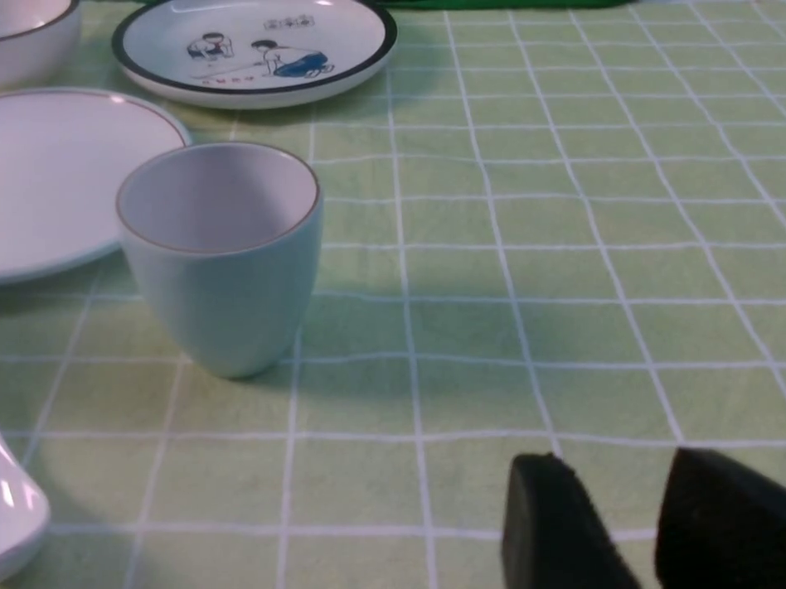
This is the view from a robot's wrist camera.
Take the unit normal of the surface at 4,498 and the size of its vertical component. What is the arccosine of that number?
6°.

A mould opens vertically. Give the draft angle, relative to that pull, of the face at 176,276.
4°.

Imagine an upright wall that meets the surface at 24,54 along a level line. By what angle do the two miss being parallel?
20°.

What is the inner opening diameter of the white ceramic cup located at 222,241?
0.07 meters.

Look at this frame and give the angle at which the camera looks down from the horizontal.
41°.

